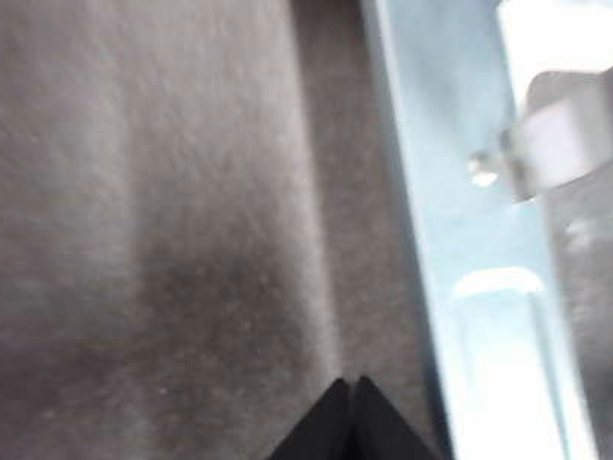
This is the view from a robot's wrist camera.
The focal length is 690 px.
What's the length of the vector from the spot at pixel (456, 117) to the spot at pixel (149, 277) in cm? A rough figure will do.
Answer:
7 centimeters
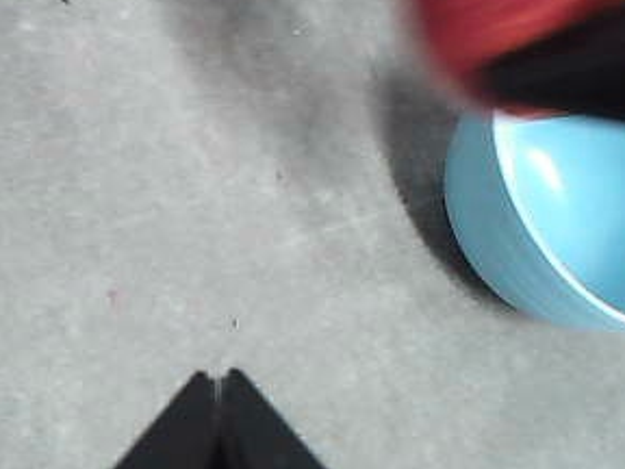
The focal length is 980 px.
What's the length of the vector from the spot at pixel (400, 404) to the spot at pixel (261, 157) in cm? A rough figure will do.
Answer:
11 centimeters
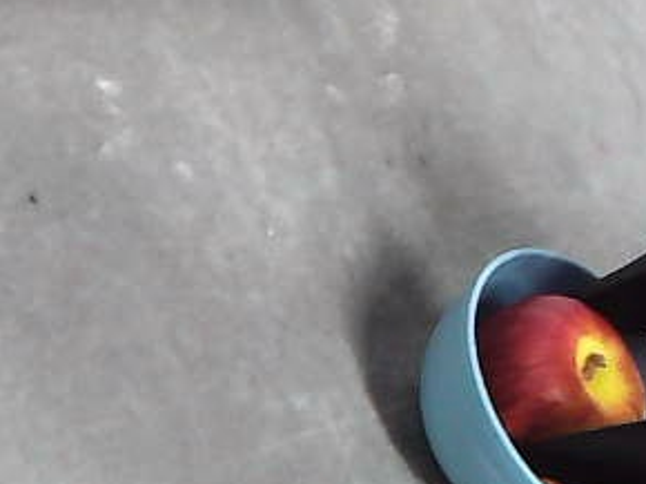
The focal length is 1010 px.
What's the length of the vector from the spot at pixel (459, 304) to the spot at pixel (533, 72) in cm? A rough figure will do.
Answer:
26 centimeters
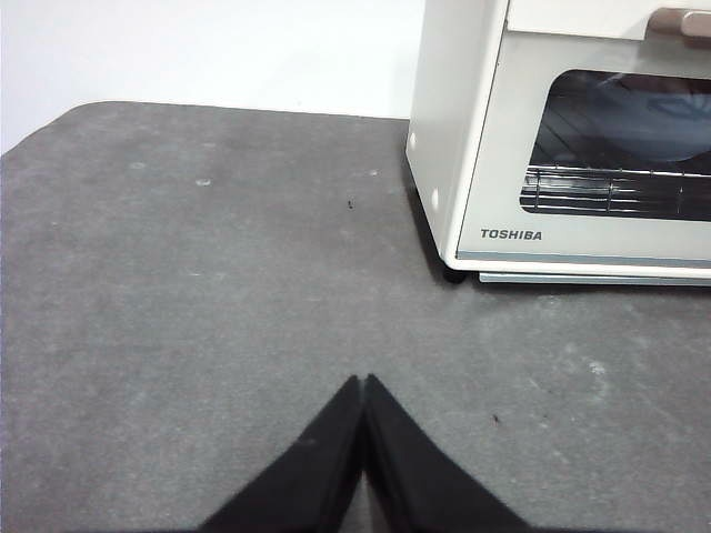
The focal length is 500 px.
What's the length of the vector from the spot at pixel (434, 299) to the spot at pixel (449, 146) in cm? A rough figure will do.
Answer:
11 centimeters
